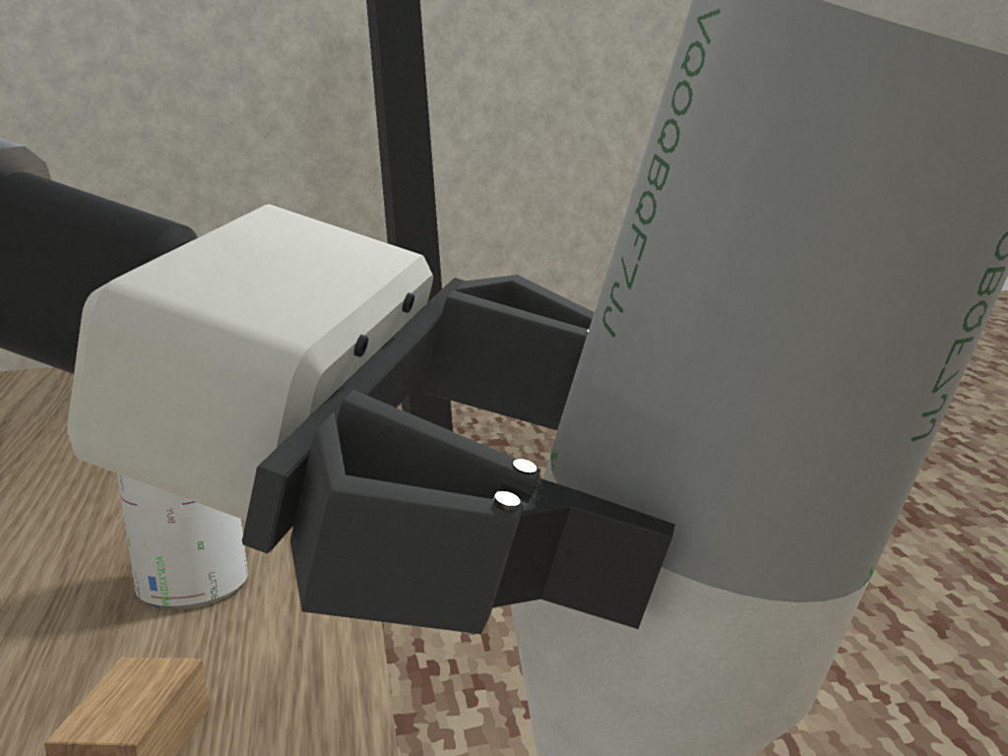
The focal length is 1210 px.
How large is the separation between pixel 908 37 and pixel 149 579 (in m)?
0.815

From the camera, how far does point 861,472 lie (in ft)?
0.759

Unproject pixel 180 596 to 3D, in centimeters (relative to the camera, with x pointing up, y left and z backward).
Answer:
(-16.4, 24.4, -91.0)

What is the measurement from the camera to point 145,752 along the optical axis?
68.3cm

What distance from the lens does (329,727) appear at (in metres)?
0.744

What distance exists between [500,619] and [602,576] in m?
2.584

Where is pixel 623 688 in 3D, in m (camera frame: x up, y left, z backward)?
(-0.065, -0.025, -0.252)

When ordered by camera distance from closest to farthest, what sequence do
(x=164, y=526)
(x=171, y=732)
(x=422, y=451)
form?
(x=422, y=451) < (x=171, y=732) < (x=164, y=526)

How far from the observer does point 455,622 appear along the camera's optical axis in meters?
0.224

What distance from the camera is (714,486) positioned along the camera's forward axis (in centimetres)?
23.2

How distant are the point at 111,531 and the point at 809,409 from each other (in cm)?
96.3

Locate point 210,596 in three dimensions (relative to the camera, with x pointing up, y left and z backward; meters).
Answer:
(-0.166, 0.223, -0.917)

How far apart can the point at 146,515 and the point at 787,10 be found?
775 mm

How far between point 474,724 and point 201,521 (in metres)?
1.562

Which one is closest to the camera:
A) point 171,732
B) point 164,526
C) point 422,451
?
point 422,451

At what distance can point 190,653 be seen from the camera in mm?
850

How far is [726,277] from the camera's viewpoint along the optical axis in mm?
221

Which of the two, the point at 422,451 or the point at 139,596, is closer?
the point at 422,451

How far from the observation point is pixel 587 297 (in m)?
5.125

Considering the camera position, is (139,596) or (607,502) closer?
(607,502)

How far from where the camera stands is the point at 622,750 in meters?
0.263

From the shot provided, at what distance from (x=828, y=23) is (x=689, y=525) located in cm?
9.6

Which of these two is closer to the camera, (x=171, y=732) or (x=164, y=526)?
(x=171, y=732)
